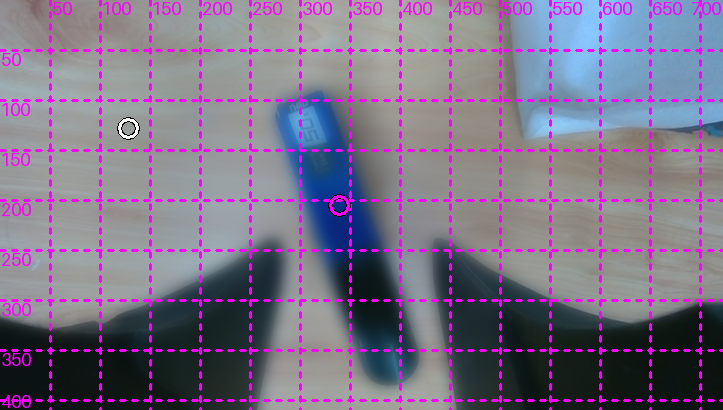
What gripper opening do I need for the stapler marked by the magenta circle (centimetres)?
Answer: 2.8 cm
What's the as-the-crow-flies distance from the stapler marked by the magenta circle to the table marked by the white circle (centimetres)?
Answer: 13.0 cm
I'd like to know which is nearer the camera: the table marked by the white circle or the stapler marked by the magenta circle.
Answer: the stapler
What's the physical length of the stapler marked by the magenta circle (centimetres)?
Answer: 14.2 cm
